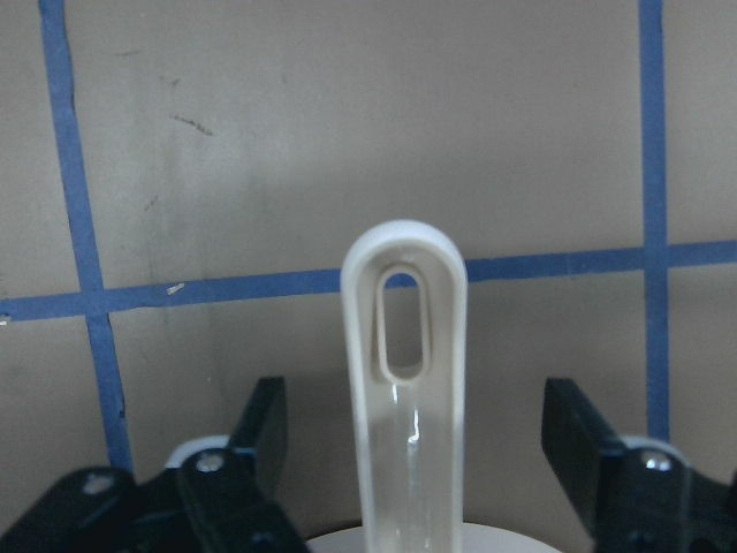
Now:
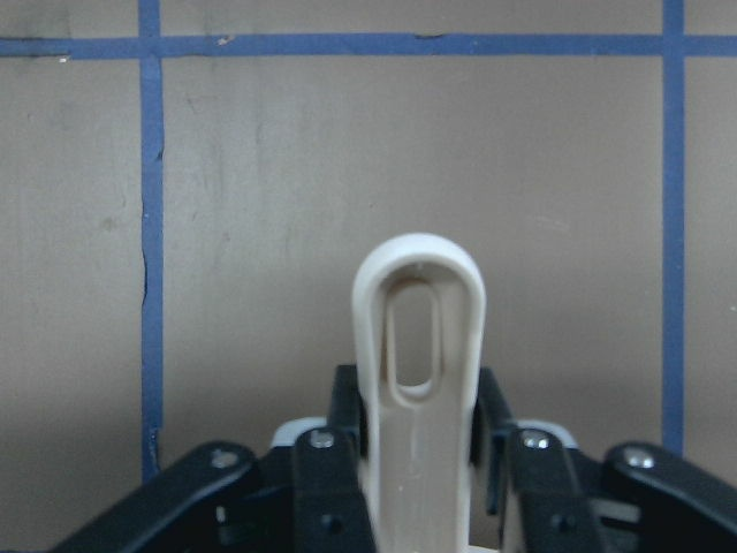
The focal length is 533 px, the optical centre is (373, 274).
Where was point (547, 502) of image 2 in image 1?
on the gripper
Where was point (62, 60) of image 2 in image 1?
[3, 323]
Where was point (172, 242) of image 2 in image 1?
hidden
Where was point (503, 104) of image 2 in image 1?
[489, 336]
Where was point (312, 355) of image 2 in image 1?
out of view
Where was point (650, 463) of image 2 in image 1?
on the gripper
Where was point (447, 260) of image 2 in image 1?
moved
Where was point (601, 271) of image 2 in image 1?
hidden
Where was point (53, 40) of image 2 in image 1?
out of view
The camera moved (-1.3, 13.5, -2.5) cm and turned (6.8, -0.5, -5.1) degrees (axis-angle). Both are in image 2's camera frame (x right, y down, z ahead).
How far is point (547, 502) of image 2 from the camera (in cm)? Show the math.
Match in image 1: it moves with the camera, so can't triangulate
Estimated depth ≈ 8.6 cm
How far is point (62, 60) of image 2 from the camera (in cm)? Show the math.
Match in image 1: (3, 323)
Lens distortion: small
Without the rotation = (3, 323) rotated by (-6.8, 0.5, 5.1) degrees = (-1, 354)
Disparity in y = 354 - 60 = 294 px
Pixels from centre = 354 - 274 = 80 px
Depth = (focal length · move down - pixels from centre · move ahead) / disparity = (533 · 13.5 - 80 · (-2.5)) / 294 = (7195.5 - (-200)) / 294 = 7395.5 / 294 = 25.2 cm
